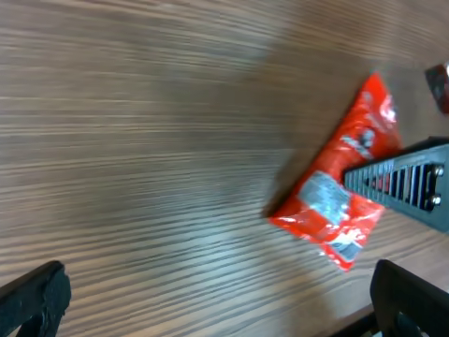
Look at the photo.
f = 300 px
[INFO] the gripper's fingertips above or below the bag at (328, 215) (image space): Below.
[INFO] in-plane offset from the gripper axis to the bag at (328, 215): Right: 9.4 cm, then down: 7.9 cm.
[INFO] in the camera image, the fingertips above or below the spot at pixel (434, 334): Above.
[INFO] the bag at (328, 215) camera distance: 26.1 cm.
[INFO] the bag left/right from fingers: Right: 9.4 cm.
